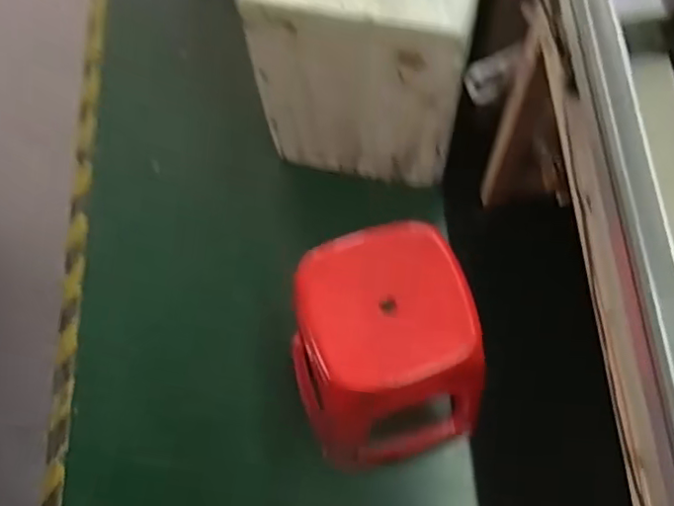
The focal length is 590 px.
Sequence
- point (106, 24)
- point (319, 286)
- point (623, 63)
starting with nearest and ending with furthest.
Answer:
point (623, 63) → point (319, 286) → point (106, 24)

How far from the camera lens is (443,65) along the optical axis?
1.247m

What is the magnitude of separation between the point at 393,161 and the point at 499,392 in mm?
643

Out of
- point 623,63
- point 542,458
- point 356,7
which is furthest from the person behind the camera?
point 542,458

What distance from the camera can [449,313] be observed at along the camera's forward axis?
931 mm

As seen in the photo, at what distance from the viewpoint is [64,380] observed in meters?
1.408

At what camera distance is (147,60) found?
68.66 inches

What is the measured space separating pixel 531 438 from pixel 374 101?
881 millimetres

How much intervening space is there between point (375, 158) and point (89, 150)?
767 mm

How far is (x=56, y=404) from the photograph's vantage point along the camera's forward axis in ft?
4.543

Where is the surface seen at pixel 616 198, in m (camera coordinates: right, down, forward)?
(0.348, -0.063, 0.741)

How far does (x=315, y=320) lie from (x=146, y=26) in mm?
1158

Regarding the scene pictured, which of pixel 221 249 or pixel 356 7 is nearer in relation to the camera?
pixel 356 7

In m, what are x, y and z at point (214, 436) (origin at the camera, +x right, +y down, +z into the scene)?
(-0.288, 0.438, 1.358)

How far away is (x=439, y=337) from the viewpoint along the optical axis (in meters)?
0.927

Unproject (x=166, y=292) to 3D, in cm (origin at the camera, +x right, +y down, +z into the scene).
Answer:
(-41.0, 10.6, 145.9)

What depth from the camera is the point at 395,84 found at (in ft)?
4.273

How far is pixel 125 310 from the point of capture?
1460mm

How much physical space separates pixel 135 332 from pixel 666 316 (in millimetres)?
1181

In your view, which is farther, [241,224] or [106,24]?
[106,24]

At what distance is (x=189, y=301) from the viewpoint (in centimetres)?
144.5

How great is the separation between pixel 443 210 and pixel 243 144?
606 millimetres

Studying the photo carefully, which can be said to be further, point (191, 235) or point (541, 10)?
point (191, 235)
